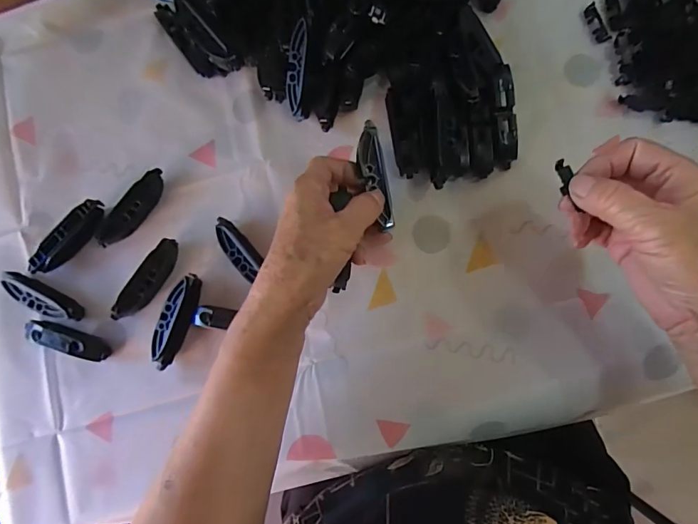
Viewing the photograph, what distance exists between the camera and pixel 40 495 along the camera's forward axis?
37.0 centimetres

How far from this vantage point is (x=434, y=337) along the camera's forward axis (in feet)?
1.112

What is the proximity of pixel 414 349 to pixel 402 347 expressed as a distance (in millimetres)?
11

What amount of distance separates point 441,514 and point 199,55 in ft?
1.409

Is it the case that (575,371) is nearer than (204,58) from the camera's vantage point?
Yes

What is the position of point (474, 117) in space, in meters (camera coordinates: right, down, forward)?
(0.105, -0.118, 0.350)

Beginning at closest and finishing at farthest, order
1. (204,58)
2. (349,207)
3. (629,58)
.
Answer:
(349,207), (629,58), (204,58)

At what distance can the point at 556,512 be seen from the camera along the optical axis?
319 mm

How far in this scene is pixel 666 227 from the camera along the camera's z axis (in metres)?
0.214

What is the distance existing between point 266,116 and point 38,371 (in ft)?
0.986

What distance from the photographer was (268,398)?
27.5 cm

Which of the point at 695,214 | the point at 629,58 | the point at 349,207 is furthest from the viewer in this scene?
the point at 629,58

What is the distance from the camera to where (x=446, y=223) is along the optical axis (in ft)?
1.172

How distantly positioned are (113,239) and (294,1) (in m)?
0.256

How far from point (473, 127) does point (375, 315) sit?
0.176 metres

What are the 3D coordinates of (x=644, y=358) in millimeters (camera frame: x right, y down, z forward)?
(229, 75, 302)

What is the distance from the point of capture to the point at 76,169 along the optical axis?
42.0 cm

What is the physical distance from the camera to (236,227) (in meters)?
0.383

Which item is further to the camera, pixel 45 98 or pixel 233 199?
pixel 45 98

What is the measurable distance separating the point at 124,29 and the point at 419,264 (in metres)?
0.355

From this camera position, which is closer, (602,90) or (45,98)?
(602,90)

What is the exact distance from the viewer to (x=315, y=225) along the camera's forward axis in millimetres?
288

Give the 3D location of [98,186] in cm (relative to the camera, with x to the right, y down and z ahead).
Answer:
(-22.3, -6.6, 41.0)
